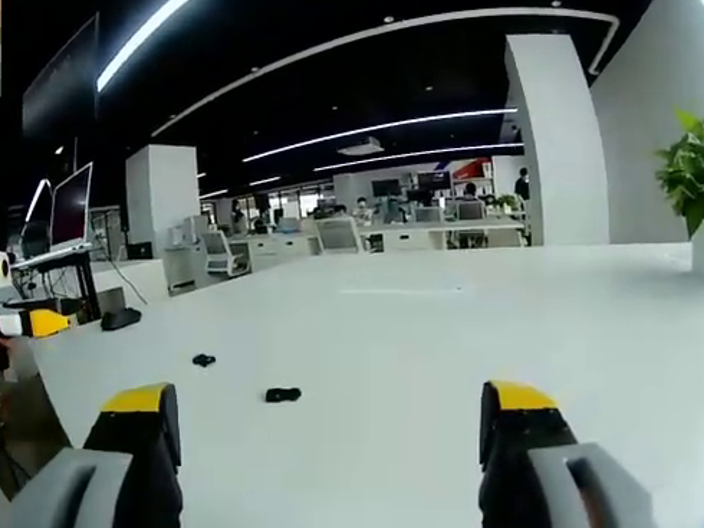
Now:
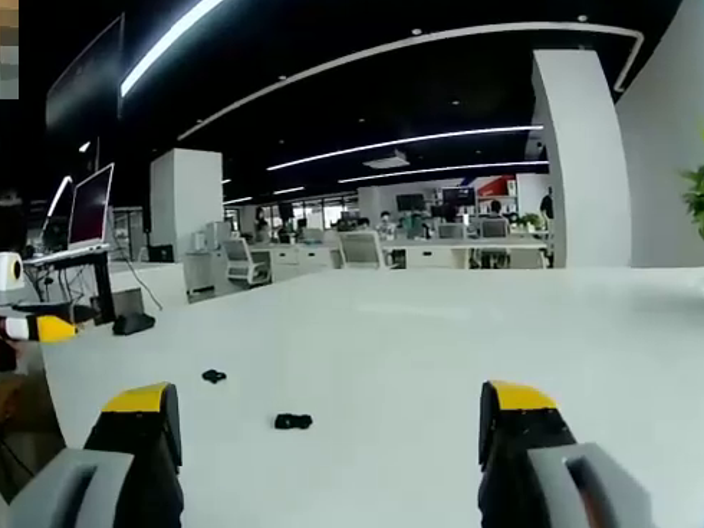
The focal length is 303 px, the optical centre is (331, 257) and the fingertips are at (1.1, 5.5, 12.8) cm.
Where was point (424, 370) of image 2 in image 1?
[410, 348]
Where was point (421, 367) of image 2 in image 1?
[407, 345]
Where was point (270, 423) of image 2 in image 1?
[261, 399]
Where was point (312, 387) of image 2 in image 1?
[301, 366]
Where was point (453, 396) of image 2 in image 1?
[442, 375]
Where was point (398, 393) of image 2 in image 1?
[386, 370]
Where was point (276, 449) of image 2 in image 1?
[269, 432]
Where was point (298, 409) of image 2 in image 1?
[288, 384]
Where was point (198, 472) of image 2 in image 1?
[193, 458]
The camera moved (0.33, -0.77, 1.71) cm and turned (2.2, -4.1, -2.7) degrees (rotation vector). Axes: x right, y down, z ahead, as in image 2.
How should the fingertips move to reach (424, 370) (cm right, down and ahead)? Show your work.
Match in image 1: (410, 348)
Lens distortion: small
Without the rotation = (410, 348) rotated by (-2.2, 4.1, 2.7) degrees = (430, 367)
Parallax in x = 430 - 424 = 6 px, too small to triangulate
Depth by eye ≈ 33.8 cm
Right of the camera ≈ 11.4 cm
Down from the camera ≈ 13.7 cm
From the fingertips = (right, down, depth) - fingertips = (11.4, 13.7, 33.8) - (1.1, 5.5, 12.8) = (10.3, 8.2, 21.0) cm
Between the fingers? no
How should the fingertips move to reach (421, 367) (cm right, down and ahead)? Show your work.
Match in image 1: (407, 345)
Lens distortion: small
Without the rotation = (407, 345) rotated by (-2.2, 4.1, 2.7) degrees = (427, 364)
Parallax in x = 427 - 421 = 6 px, too small to triangulate
Depth by eye ≈ 34.7 cm
Right of the camera ≈ 11.3 cm
Down from the camera ≈ 13.6 cm
From the fingertips = (right, down, depth) - fingertips = (11.3, 13.6, 34.7) - (1.1, 5.5, 12.8) = (10.2, 8.1, 21.9) cm
Between the fingers? no
